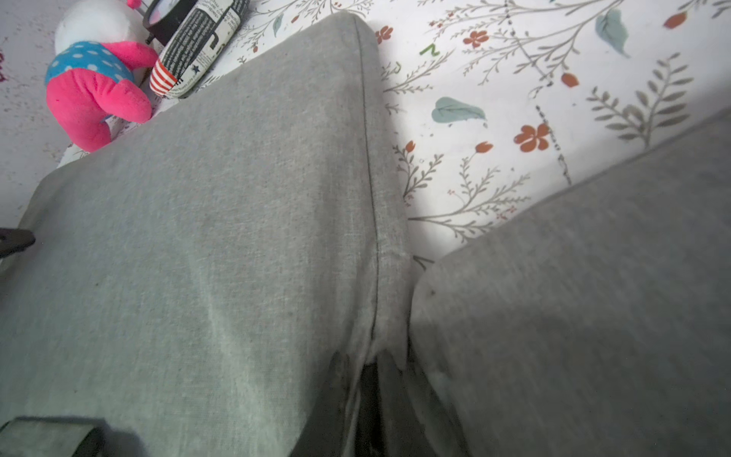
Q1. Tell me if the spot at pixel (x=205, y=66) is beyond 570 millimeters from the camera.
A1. no

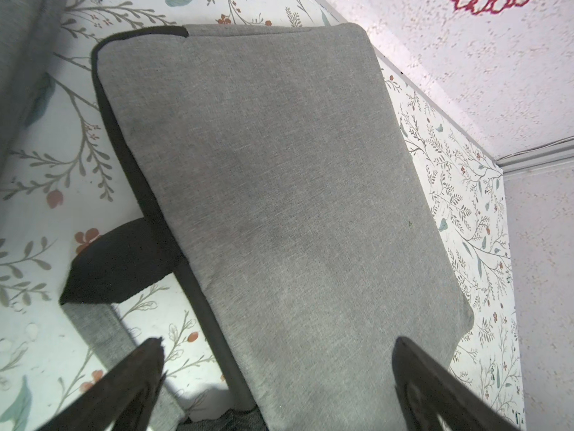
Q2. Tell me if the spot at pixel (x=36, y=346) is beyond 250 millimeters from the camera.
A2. no

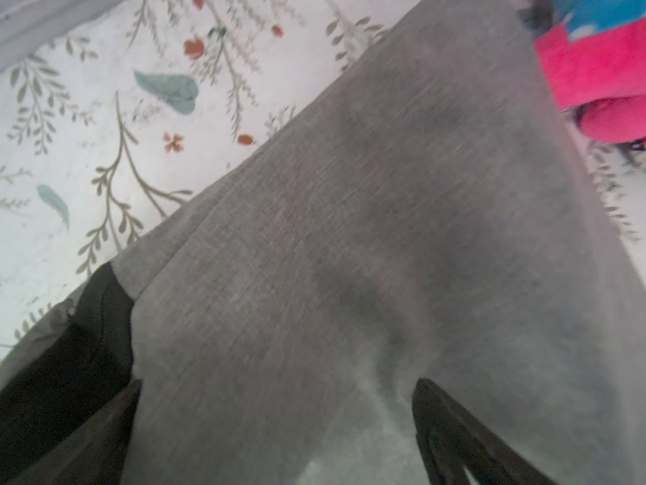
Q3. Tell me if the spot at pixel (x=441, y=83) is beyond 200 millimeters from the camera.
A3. no

